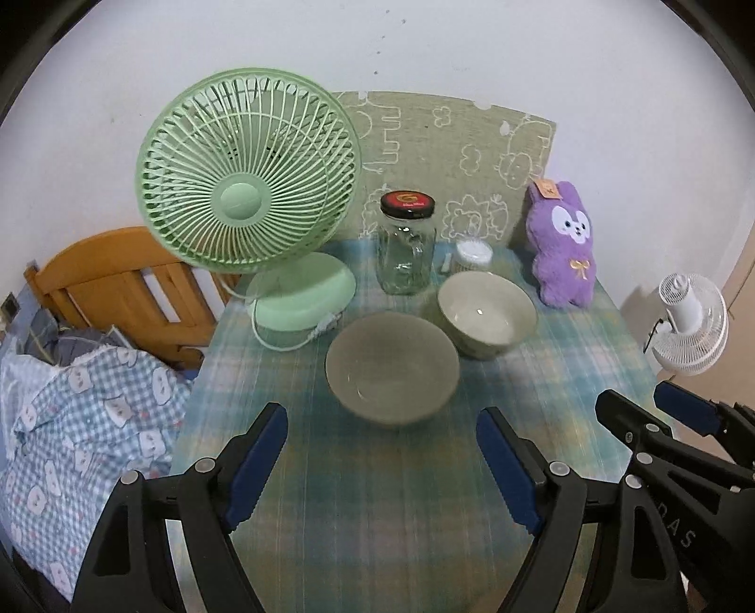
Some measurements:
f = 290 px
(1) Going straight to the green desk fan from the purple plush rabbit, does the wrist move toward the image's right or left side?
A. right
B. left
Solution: B. left
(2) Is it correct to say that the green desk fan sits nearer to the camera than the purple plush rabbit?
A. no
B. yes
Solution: B. yes
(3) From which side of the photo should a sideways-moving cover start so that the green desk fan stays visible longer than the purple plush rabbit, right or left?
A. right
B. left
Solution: A. right
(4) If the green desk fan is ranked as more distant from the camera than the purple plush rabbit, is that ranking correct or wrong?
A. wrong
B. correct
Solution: A. wrong
